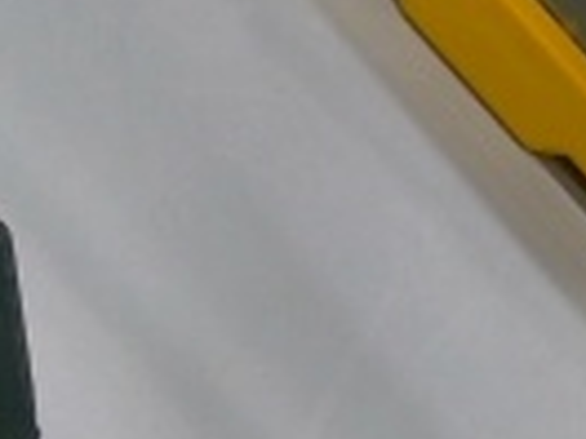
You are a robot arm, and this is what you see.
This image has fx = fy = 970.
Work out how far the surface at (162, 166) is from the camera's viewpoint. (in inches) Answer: 7in
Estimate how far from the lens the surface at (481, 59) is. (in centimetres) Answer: 24cm
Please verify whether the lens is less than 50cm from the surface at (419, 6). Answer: Yep
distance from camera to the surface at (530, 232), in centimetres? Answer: 23cm
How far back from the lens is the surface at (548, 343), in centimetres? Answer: 21cm
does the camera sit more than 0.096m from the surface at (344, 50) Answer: Yep
